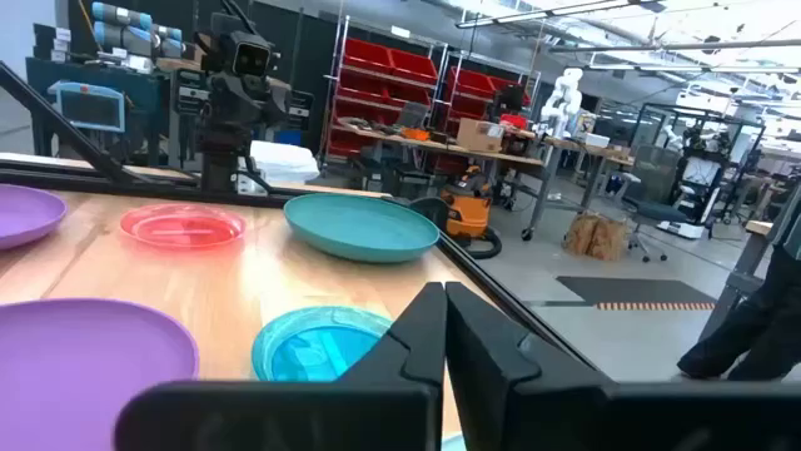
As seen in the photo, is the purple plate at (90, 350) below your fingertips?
yes

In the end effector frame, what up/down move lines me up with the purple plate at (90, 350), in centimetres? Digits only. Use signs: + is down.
14.6

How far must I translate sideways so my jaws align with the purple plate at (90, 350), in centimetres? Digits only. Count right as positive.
-25.8

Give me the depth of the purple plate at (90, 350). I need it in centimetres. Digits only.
31.9

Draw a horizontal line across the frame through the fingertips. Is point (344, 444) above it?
no

